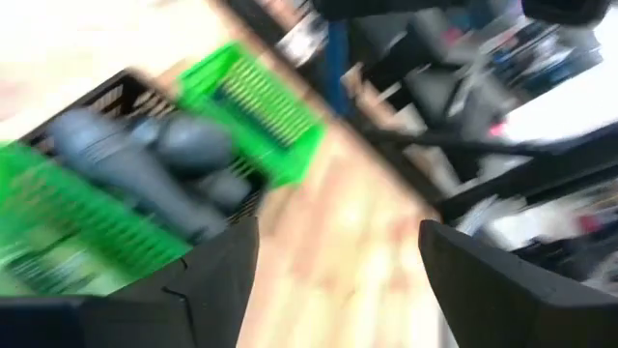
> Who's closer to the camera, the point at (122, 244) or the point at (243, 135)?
The point at (122, 244)
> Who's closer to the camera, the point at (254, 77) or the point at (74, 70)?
The point at (74, 70)
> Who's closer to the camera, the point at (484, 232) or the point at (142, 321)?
The point at (142, 321)
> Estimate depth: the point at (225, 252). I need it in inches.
3 in
